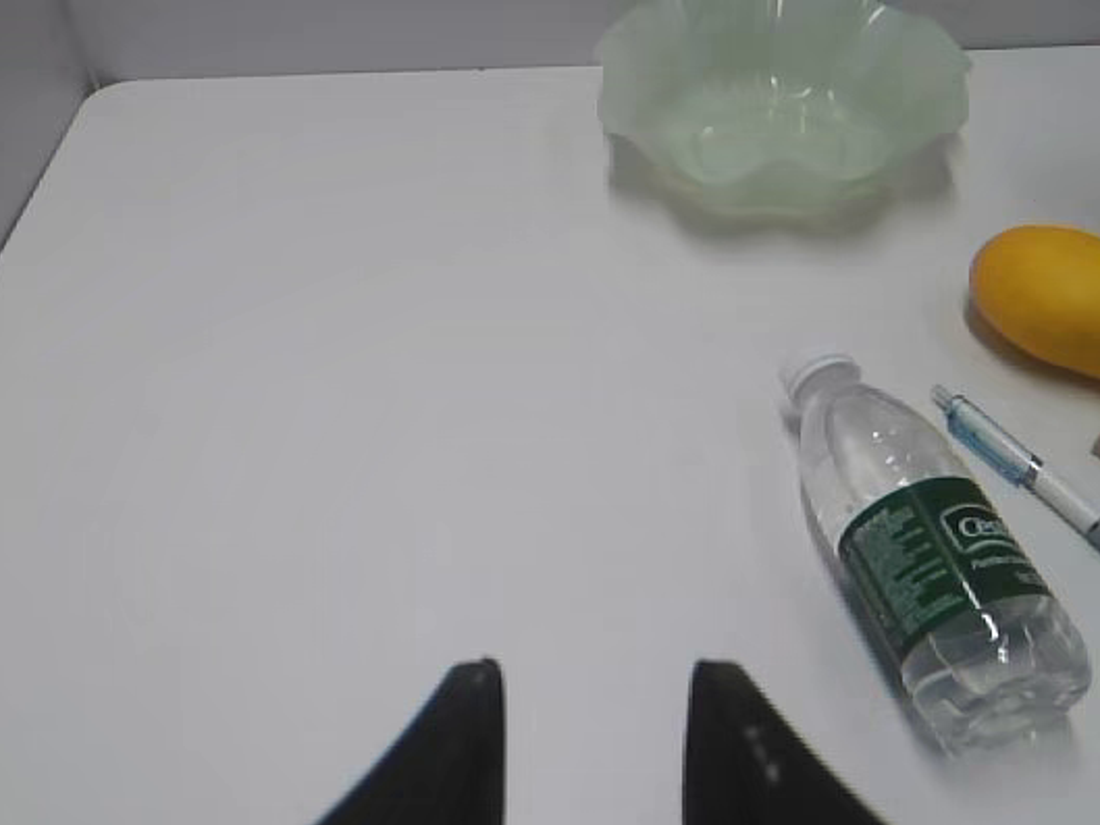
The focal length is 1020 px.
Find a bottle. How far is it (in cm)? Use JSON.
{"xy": [988, 649], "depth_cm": 34.0}
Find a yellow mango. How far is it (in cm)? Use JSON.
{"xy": [1084, 302], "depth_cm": 45.4}
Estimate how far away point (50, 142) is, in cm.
63.3
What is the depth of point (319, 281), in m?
0.55
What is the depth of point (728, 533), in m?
0.43
